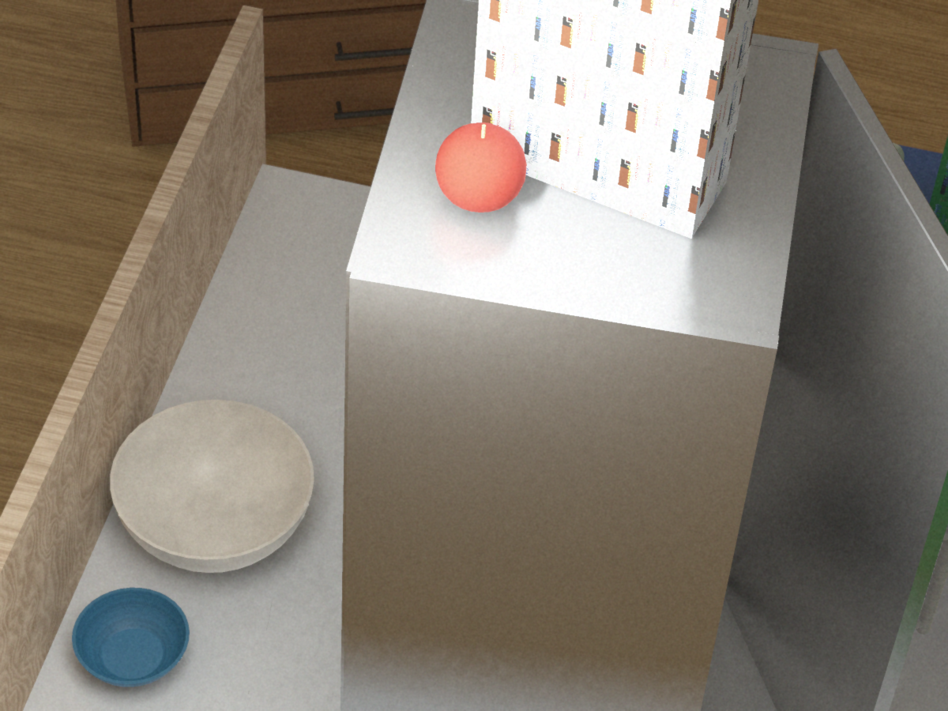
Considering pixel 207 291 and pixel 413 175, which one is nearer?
pixel 413 175

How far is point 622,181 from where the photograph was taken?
5.417ft

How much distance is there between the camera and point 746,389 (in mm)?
1632

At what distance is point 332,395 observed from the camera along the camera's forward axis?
2.384 metres

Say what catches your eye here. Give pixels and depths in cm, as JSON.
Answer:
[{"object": "bowl", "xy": [130, 637], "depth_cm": 218.6}]

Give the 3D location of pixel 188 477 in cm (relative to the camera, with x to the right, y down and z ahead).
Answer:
(-26.3, 11.2, 229.9)

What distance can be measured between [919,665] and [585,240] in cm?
73.3

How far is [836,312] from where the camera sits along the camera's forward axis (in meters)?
1.855

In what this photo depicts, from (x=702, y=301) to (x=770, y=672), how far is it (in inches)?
24.97

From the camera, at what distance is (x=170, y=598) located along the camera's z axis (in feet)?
7.157

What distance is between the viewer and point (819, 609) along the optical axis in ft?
6.614

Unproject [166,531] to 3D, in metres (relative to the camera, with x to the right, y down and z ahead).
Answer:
(-0.279, 0.159, 2.261)

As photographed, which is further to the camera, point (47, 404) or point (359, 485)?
point (47, 404)

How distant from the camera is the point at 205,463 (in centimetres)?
230.4

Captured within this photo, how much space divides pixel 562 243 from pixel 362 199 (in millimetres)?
927

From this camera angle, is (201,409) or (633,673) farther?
(201,409)

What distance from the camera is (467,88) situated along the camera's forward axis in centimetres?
174.5

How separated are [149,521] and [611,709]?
52.9cm
